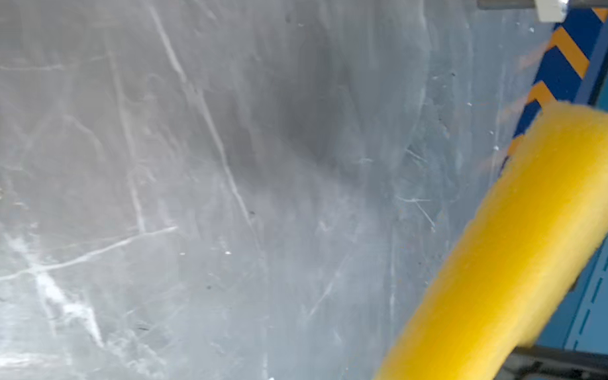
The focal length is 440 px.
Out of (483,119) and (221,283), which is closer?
(221,283)

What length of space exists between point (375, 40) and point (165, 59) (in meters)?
0.186

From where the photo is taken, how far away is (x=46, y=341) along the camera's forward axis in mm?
158

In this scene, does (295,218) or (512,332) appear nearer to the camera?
(512,332)

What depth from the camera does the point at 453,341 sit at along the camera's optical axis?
16.5 cm

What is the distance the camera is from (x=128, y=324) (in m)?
0.194

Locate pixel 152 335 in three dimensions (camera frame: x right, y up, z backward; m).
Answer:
(-0.077, -0.069, -0.209)

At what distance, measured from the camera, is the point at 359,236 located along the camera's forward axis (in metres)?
0.396

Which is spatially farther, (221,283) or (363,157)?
(363,157)

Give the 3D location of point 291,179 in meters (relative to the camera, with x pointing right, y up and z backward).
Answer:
(-0.011, 0.005, -0.286)

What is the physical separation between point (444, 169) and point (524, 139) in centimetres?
35.6

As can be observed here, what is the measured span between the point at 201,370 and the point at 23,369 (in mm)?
116

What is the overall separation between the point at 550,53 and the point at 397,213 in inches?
21.22

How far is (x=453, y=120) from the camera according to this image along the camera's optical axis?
51.7cm

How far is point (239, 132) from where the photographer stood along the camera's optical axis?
0.235 meters

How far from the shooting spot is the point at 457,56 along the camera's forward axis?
0.483m

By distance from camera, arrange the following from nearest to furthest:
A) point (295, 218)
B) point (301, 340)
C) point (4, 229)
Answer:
point (4, 229)
point (295, 218)
point (301, 340)

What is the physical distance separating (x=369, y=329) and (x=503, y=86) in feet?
1.143

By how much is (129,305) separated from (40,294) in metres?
0.047

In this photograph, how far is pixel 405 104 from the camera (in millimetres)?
406

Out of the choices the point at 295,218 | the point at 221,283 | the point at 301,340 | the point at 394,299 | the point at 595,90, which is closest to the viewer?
the point at 221,283

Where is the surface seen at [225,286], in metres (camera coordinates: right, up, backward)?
(-0.046, -0.053, -0.253)

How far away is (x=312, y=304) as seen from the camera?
0.352 m
